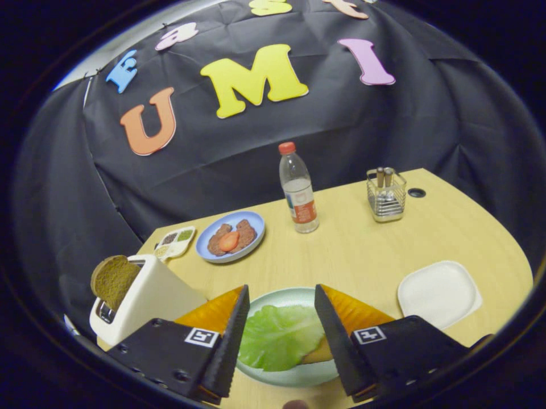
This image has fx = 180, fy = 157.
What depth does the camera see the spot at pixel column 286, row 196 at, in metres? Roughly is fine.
approx. 0.40 m
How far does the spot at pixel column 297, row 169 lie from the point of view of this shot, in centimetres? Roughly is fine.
approx. 36 cm
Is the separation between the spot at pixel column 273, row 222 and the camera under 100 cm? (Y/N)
Y
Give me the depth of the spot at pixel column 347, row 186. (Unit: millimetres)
approx. 587 mm
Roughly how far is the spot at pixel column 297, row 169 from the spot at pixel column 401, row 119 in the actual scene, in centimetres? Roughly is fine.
approx. 63 cm
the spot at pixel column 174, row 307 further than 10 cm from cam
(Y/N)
Y
